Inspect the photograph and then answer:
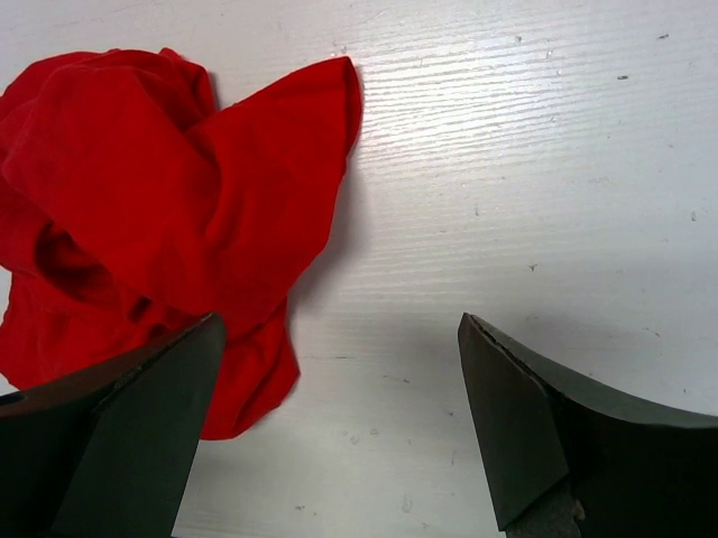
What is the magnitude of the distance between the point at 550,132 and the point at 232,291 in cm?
17.3

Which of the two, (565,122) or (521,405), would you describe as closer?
(521,405)

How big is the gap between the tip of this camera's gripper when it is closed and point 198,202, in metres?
0.09

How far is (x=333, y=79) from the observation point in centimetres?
22.8

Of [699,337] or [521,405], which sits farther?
[699,337]

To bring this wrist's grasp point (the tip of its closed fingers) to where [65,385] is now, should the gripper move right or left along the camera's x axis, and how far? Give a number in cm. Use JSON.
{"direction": "left", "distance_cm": 5.1}

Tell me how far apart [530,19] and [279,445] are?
0.29 m

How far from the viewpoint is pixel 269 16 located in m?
0.25

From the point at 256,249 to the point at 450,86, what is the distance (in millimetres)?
129

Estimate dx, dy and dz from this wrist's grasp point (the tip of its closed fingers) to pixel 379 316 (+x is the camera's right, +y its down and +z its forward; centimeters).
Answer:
(1.8, 0.8, 11.2)

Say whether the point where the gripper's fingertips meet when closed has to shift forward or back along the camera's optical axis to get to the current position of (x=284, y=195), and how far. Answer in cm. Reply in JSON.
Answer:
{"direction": "forward", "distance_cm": 6.0}

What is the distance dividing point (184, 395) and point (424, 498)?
0.21m

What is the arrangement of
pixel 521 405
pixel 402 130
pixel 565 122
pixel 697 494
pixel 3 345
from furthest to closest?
pixel 3 345, pixel 402 130, pixel 565 122, pixel 521 405, pixel 697 494

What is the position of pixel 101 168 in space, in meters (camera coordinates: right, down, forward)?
(-0.114, -0.047, 0.192)

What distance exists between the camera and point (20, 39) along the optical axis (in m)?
0.30

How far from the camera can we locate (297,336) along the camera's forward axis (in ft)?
0.92

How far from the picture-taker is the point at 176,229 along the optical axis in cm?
18.6

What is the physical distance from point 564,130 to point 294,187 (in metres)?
0.14

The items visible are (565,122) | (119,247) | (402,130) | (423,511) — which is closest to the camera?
(119,247)

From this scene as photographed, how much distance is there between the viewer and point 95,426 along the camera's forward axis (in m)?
0.08

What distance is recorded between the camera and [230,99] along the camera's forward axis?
10.33 inches

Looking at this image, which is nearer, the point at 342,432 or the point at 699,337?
the point at 699,337

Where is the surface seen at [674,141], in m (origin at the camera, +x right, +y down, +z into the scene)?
(0.146, -0.062, 0.201)

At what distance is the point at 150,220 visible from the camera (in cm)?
18.8

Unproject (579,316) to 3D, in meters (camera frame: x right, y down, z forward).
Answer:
(0.115, 0.021, 0.228)

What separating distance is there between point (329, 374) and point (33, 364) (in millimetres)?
251

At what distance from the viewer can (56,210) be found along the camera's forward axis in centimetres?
19.3
